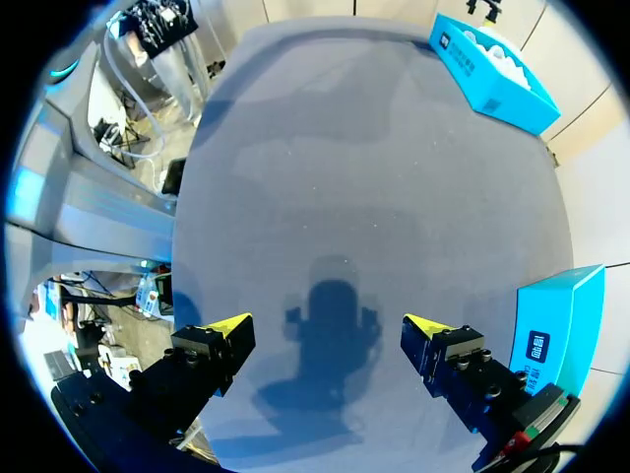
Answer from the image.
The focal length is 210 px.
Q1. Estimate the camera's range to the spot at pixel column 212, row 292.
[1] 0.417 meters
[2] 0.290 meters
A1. [2] 0.290 meters

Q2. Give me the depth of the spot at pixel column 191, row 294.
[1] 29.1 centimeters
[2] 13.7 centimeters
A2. [1] 29.1 centimeters

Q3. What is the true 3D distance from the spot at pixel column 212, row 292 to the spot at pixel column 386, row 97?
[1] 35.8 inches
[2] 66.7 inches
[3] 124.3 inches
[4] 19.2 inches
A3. [4] 19.2 inches

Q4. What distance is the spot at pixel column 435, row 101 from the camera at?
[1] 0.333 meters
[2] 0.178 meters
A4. [1] 0.333 meters

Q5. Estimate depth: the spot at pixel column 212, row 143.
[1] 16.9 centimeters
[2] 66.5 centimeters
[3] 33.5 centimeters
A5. [3] 33.5 centimeters

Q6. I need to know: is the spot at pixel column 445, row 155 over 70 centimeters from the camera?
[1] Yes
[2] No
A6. [2] No

